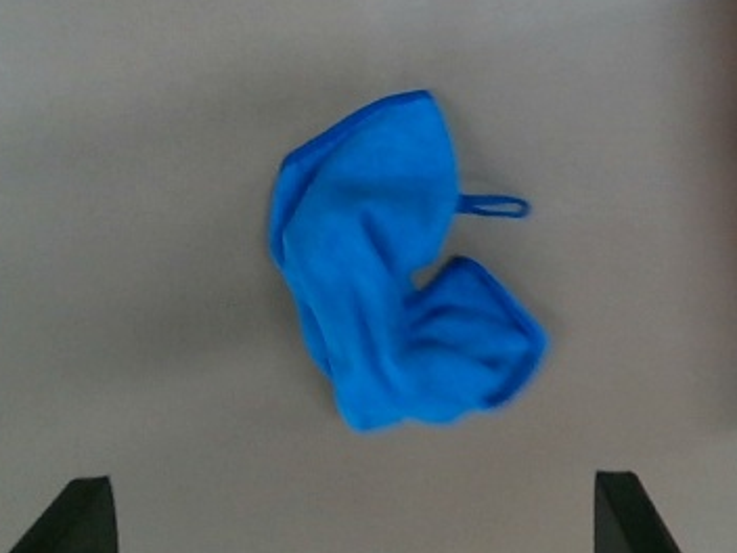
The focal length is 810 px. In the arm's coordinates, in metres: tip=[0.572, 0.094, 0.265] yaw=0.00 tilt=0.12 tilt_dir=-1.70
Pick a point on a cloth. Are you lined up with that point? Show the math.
Cloth: pixel (369, 200)
Where the gripper would land: (386, 223)
Gap right in the picture ≈ -0.008 m
Gap up in the picture ≈ 0.009 m
Picture right, in the arm's axes = (cos(yaw), sin(yaw)) = (cos(0.00), sin(0.00)) = (1.000, 0.000)
Picture up, in the arm's axes = (-sin(yaw), cos(yaw)) = (0.000, 1.000)
Move = gap right × picture right + gap up × picture up = -0.008 × (1.000, 0.000) + 0.009 × (0.000, 1.000) = (-0.008, 0.009) m
Goal = tip + move = (0.572, 0.094) + (-0.008, 0.009) = (0.564, 0.103) m
Distance to move = √((-0.008)² + 0.009²) = 0.012 m
Lined up (within 0.02 m)? 0.012 < 0.02, so yes
